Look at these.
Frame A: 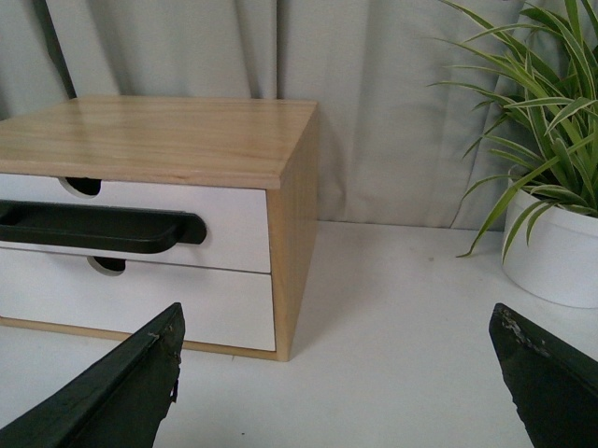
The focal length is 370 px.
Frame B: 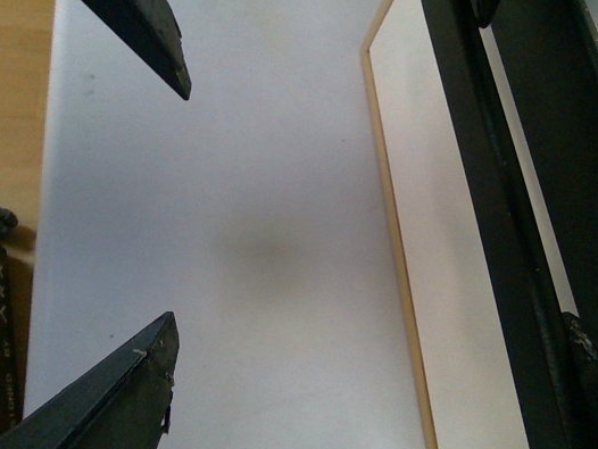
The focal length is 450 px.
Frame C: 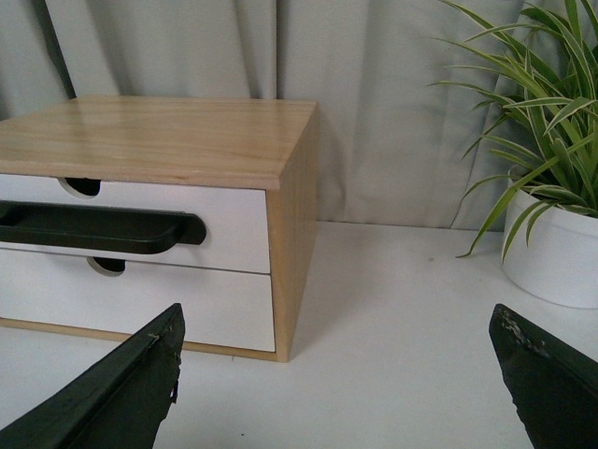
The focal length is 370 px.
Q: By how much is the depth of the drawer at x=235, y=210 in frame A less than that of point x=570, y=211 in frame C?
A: 0.100m
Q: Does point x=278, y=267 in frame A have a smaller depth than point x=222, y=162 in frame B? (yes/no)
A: No
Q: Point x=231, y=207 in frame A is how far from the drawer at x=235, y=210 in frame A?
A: 0.003m
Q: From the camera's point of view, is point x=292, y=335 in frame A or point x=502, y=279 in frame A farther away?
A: Point x=502, y=279 in frame A
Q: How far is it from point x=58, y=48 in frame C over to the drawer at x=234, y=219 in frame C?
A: 0.441m
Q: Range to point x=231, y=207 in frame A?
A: 0.293m
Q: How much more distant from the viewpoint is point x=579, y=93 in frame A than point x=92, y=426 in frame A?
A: 0.358m
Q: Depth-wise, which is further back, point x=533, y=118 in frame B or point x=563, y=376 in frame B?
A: Point x=533, y=118 in frame B
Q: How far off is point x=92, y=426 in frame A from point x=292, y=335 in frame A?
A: 0.354m
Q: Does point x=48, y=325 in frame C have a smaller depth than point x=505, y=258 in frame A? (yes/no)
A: Yes
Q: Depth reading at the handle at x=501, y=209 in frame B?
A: 0.098m
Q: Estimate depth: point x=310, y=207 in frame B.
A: 0.268m
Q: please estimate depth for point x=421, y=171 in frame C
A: 0.556m
